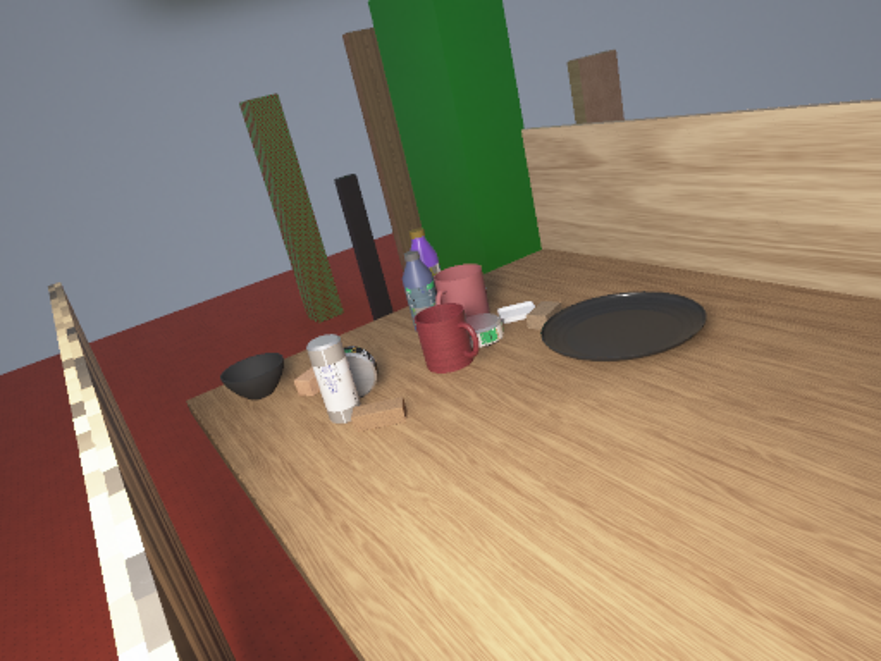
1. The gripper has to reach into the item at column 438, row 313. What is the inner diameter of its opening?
approx. 8.2 centimetres
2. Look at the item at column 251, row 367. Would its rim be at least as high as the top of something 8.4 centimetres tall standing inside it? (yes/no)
no
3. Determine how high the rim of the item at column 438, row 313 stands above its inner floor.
approx. 8.6 centimetres
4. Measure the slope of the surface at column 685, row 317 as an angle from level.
approx. 15 degrees
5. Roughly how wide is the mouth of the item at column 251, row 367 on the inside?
approx. 10.8 centimetres
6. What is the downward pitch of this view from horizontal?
approx. 21 degrees
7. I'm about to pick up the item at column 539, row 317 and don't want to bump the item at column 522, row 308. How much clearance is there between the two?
approx. 1.3 centimetres
